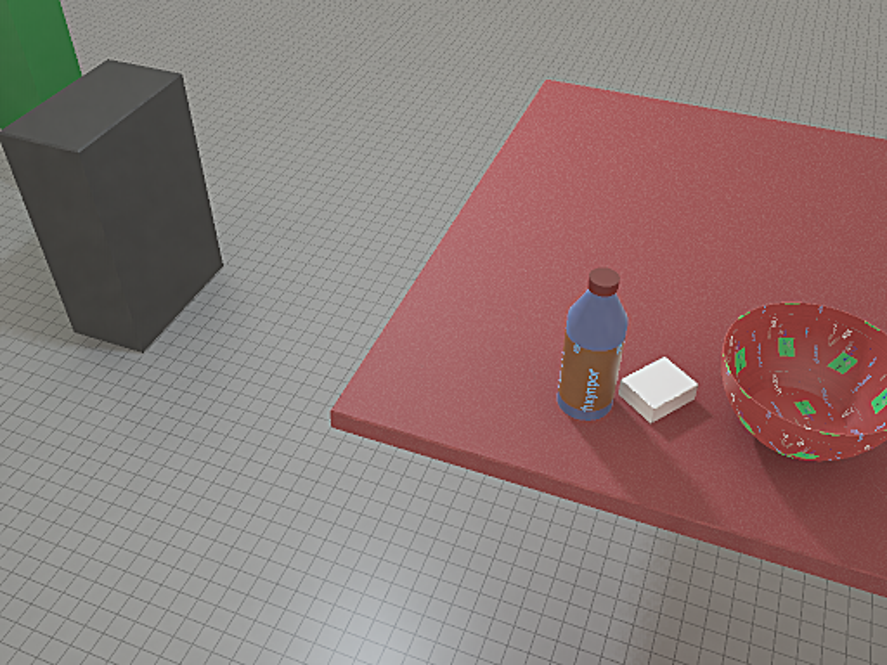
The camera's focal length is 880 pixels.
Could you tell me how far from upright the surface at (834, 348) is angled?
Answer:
roughly 25°
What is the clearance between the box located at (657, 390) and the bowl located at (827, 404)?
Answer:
roughly 3 cm
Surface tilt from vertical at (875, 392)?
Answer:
roughly 29°
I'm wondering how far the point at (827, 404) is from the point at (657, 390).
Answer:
roughly 19 cm
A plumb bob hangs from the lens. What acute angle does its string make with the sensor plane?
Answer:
roughly 43°
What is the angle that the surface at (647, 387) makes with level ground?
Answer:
roughly 1°
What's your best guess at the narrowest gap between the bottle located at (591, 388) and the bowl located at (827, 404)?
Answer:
roughly 10 cm
